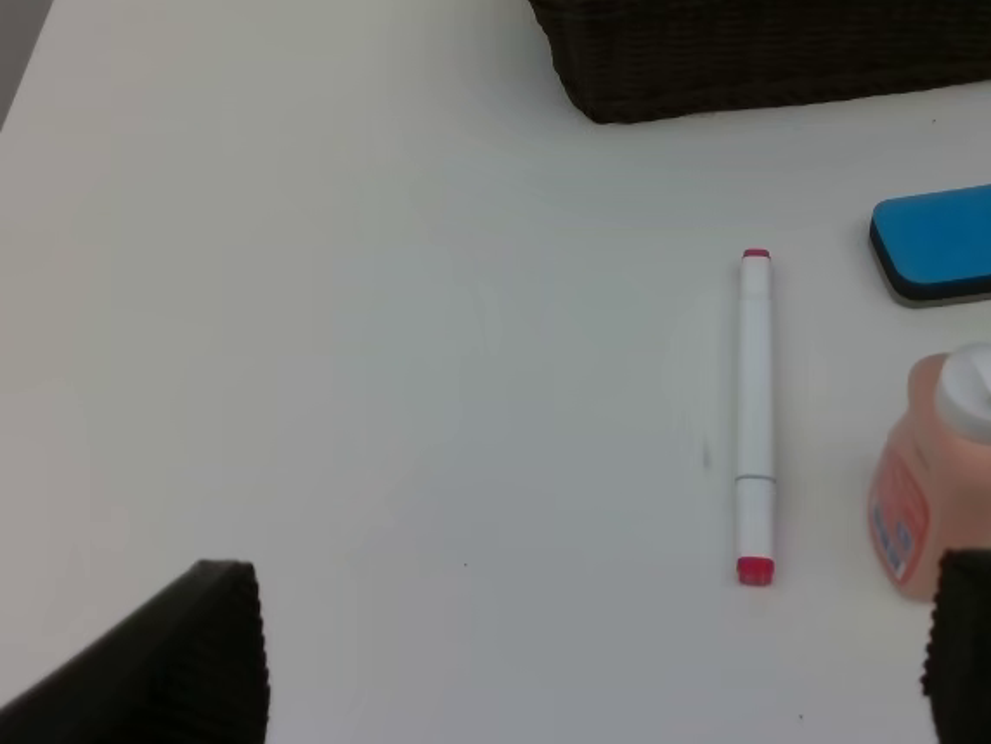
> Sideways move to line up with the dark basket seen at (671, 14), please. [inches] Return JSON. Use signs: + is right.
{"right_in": 1.8}
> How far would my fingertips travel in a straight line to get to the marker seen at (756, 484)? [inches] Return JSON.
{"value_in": 10.8}
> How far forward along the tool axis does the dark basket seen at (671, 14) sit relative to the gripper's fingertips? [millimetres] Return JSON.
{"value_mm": 372}
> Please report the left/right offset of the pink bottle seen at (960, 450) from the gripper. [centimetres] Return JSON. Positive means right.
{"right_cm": 11.1}
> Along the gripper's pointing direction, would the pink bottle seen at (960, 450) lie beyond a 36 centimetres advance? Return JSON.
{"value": false}
